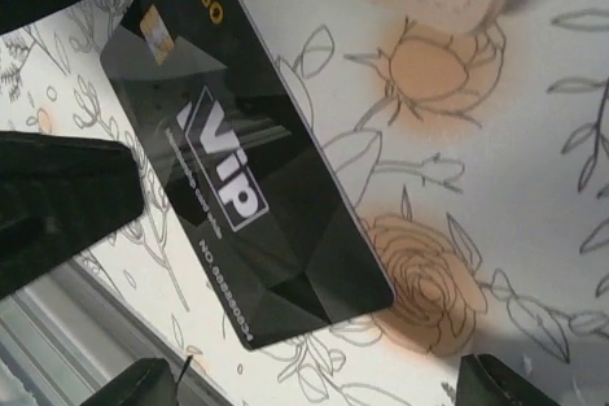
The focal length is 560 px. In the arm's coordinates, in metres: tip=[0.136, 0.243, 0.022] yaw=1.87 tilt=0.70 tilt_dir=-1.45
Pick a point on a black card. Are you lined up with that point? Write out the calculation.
Black card: at (284, 254)
Where the gripper would land if lowered straight down: (382, 339)
Gap right in the image ≈ -0.025 m
Gap up in the image ≈ 0.012 m
Image right, in the arm's axes = (cos(yaw), sin(yaw)) = (cos(1.87), sin(1.87)) = (-0.295, 0.956)
Image up, in the arm's axes = (-sin(yaw), cos(yaw)) = (-0.956, -0.295)
Move = gap right × image right + gap up × image up = -0.025 × (-0.295, 0.956) + 0.012 × (-0.956, -0.295) = (-0.004, -0.027) m
New position = tip + move = (0.136, 0.243) + (-0.004, -0.027) = (0.132, 0.216) m
Length of the move = √((-0.004)² + (-0.027)²) = 0.027 m
Lined up (within 0.02 m)? 0.027 ≥ 0.02, so no
